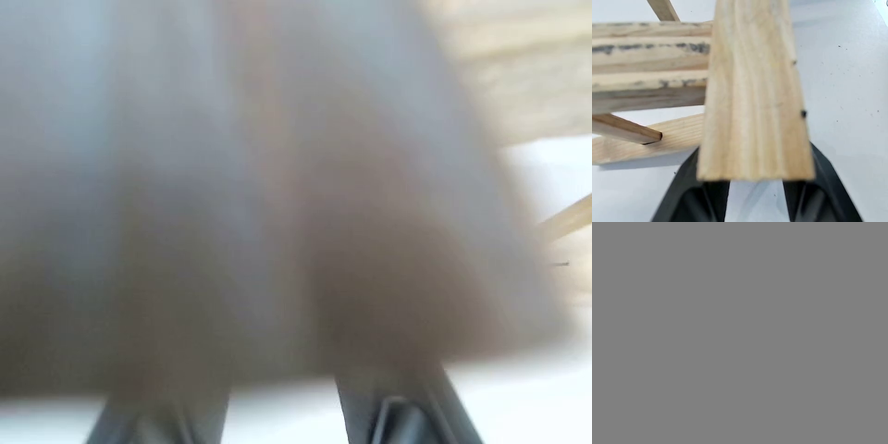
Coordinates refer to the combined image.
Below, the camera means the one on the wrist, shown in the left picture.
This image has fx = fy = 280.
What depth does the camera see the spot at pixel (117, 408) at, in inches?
2.5 in
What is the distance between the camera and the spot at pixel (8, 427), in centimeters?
13.4 cm
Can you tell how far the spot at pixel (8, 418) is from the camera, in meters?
0.135 m
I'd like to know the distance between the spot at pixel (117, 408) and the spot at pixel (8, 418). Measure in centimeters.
13.5 cm
